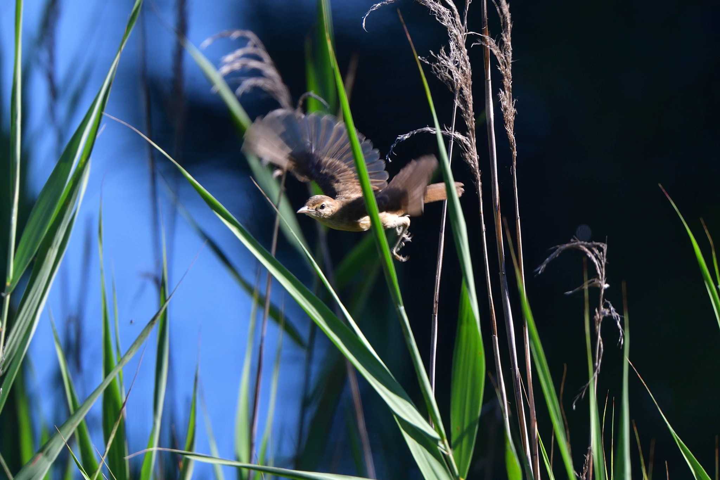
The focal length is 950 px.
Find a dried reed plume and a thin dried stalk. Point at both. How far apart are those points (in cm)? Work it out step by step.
Dried reed plume: at (597, 283), depth ≈ 55.2 cm
Thin dried stalk: at (439, 269), depth ≈ 55.9 cm
Difference across the image ≈ 9.1 cm
Depth difference = 55.9 - 55.2 = 0.7 cm
Straight-line distance = √(difference across the image² + depth difference²) = √(9.1² + 0.7²) = 9.1 cm
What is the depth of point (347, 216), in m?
0.74
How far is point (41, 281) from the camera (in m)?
0.54
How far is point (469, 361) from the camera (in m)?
0.50
